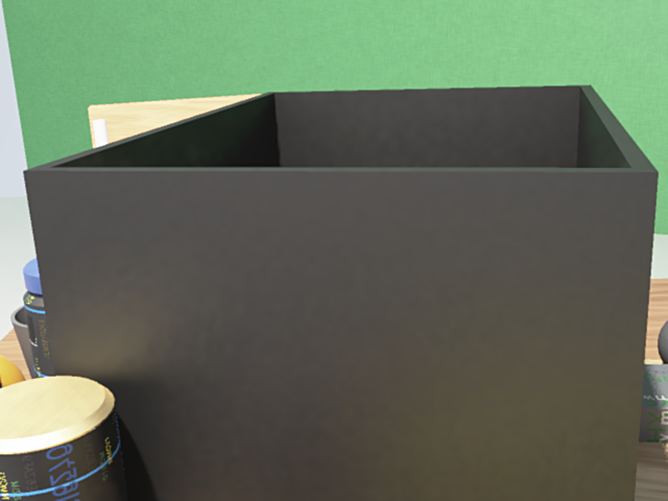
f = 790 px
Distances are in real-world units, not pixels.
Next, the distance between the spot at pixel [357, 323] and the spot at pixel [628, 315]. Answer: They're about 12.3 centimetres apart.
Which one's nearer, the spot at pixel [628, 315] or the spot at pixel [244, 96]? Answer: It looks like the spot at pixel [628, 315] is nearer.
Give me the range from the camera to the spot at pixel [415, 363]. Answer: The camera is 37.9 centimetres from the spot at pixel [415, 363].
